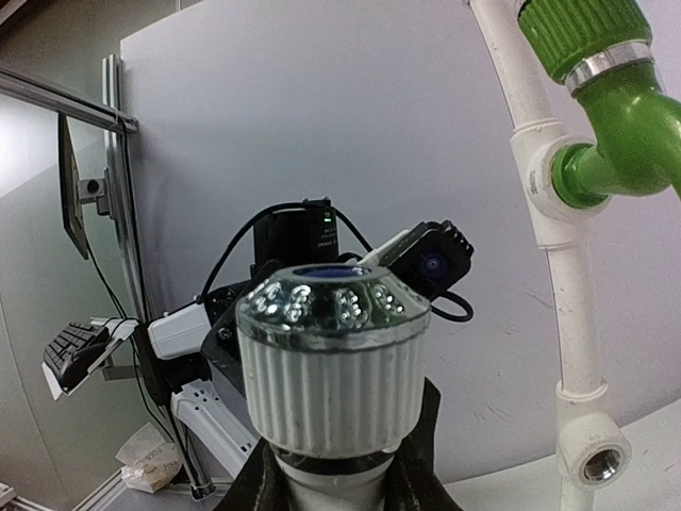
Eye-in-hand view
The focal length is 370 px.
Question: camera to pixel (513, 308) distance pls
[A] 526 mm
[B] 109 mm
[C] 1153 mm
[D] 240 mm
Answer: A

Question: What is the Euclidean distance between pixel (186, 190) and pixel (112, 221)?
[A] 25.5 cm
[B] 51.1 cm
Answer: A

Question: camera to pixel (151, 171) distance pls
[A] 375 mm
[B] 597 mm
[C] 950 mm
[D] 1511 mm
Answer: B

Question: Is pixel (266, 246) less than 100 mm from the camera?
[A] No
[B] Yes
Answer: A

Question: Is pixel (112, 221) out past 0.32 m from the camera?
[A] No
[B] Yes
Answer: B

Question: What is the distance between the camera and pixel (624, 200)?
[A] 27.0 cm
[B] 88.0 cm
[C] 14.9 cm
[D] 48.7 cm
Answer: D

